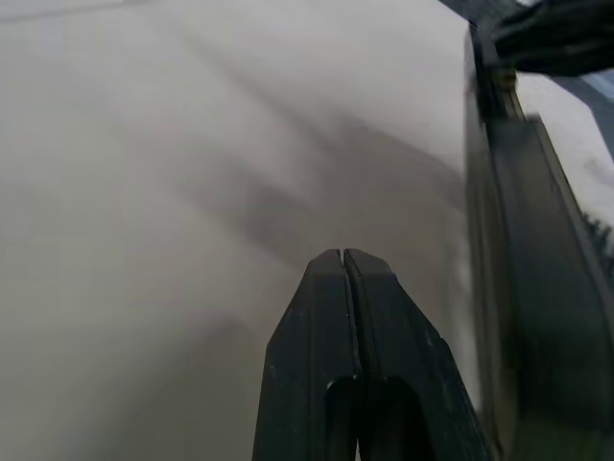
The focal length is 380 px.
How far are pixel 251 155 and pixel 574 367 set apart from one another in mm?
132

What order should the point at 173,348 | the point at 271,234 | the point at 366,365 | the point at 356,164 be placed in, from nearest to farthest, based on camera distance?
the point at 366,365 → the point at 173,348 → the point at 271,234 → the point at 356,164

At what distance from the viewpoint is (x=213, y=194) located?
0.137 meters

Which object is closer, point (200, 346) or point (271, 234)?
point (200, 346)

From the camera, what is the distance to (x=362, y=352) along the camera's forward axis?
0.060 m

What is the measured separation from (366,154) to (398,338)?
6.03 inches

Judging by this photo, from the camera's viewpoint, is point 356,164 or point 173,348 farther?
point 356,164

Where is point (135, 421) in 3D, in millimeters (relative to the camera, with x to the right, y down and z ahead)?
(-38, 42, 83)

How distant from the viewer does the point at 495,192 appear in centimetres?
9.1

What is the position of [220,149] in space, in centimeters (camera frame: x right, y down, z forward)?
(-3.6, -3.4, 15.4)

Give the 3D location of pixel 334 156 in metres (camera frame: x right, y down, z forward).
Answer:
(0.013, -0.038, 0.187)

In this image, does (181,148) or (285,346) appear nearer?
(285,346)

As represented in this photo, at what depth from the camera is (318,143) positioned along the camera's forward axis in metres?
0.188

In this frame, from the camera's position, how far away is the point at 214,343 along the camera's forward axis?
10.1 cm

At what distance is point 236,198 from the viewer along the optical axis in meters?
0.141

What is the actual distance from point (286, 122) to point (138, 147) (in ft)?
0.249

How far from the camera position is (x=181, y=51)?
187 mm

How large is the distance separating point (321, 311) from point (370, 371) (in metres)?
0.013

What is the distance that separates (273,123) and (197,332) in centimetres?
11.4

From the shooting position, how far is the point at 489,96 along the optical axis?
130mm

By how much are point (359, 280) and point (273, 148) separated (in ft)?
0.363

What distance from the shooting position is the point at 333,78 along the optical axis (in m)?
0.243

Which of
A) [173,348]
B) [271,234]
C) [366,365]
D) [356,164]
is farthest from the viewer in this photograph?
[356,164]
